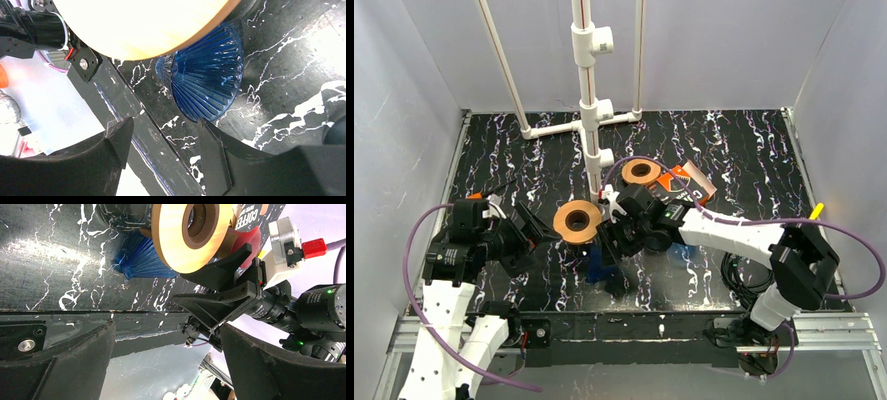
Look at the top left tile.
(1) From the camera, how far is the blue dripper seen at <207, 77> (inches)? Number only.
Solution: 8.5
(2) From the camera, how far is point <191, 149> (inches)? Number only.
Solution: 10.2
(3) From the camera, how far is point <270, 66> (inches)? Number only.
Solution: 7.0
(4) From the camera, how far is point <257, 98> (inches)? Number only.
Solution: 7.6
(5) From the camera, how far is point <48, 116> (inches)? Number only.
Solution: 19.4
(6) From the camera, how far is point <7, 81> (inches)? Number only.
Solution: 22.2
